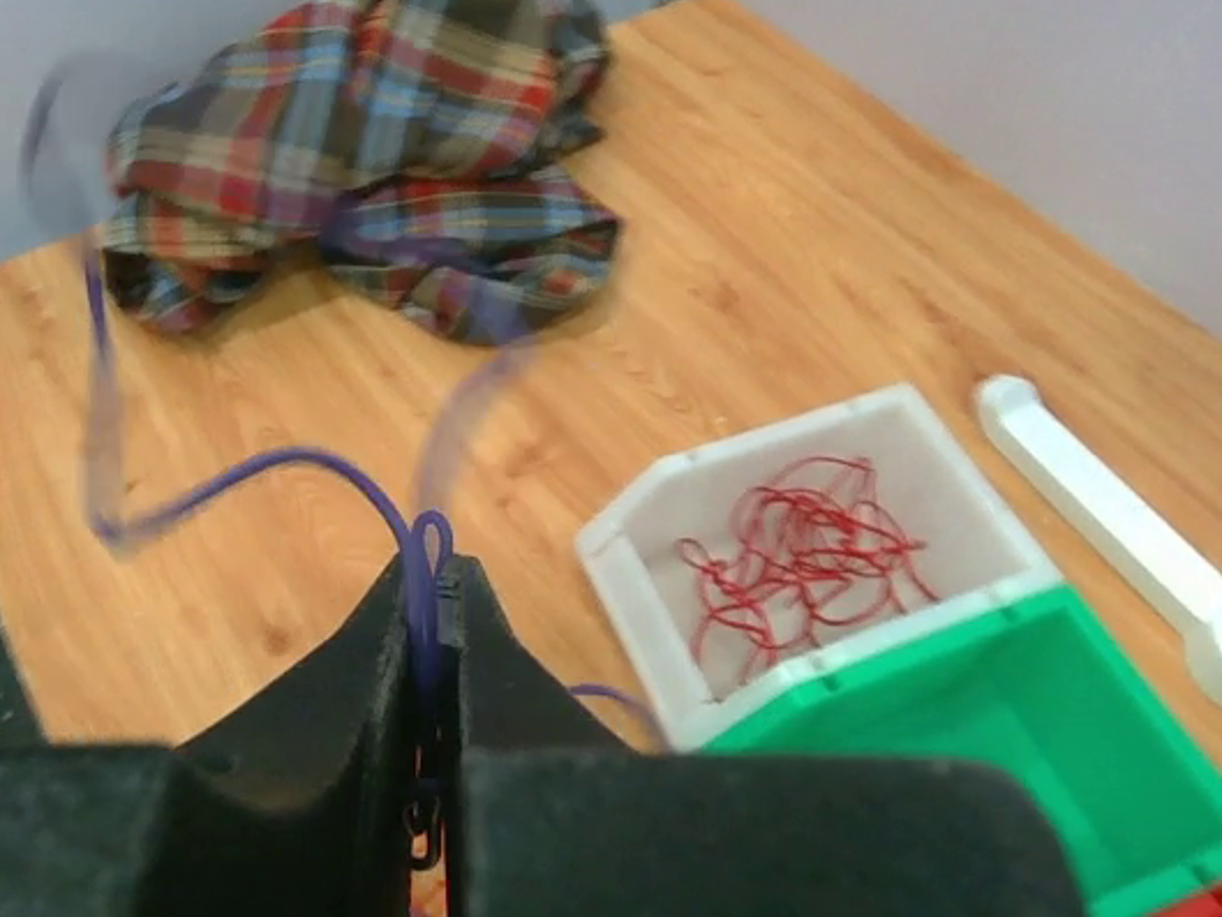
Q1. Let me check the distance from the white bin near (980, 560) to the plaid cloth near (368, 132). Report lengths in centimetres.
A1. 39.5 cm

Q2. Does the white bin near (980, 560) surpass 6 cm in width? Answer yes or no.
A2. yes

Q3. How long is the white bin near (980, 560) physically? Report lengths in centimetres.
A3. 18.4 cm

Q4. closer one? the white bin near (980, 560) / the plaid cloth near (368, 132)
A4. the white bin

